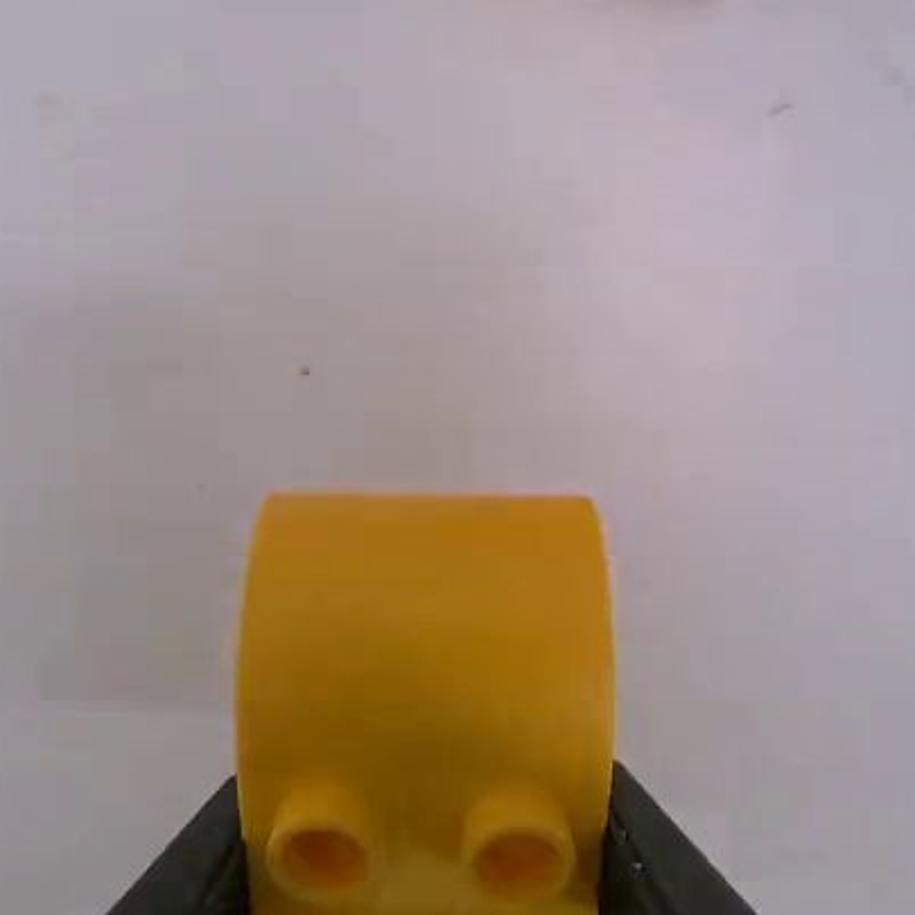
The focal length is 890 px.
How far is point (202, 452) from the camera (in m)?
0.14
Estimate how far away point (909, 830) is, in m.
0.15
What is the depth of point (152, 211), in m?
0.13
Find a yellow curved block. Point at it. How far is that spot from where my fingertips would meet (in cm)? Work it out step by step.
Where the fingertips would meet: pixel (423, 812), depth: about 9.5 cm
Yellow curved block: pixel (428, 708), depth: about 7.4 cm
Ahead = object depth - fingertip depth = 7.4 - 9.5 = -2.1 cm
Right of the fingertips: about 0.0 cm
Down from the fingertips: about -1.6 cm
Straight-line distance = sqrt(ahead^2 + right^2 + down^2) = sqrt((-2.1)^2 + 0.0^2 + (-1.6)^2) = 2.6 cm
